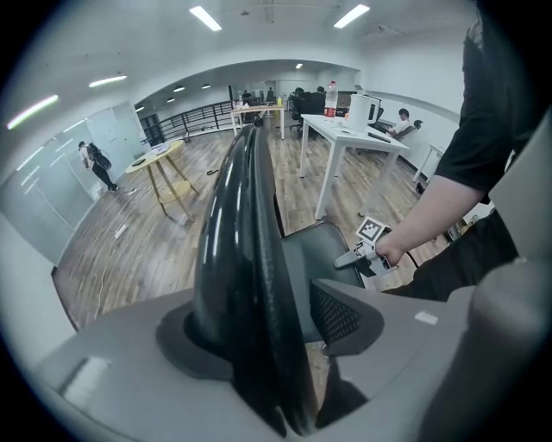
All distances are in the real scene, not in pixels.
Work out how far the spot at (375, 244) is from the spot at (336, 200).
approx. 114.2 cm

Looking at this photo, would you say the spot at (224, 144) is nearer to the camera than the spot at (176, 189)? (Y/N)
N

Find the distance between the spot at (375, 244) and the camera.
approx. 29.4 cm

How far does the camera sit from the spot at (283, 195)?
approx. 143.4 cm

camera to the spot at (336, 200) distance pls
approx. 132.8 cm

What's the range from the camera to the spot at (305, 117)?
approx. 100.8 cm

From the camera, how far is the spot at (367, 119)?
approx. 63.4 cm

